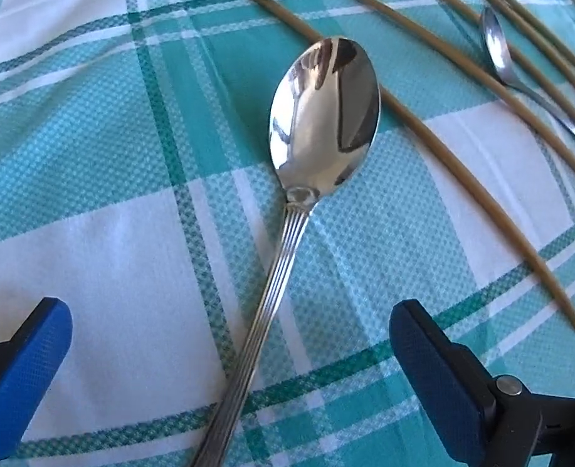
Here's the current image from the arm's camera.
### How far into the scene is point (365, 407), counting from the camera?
~12.1 cm.

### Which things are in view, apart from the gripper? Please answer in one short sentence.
Two metal spoons and several thin brown sticks are lying on a teal and white cloth.

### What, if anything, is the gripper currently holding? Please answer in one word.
Nothing

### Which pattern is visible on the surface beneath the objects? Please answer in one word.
Checked

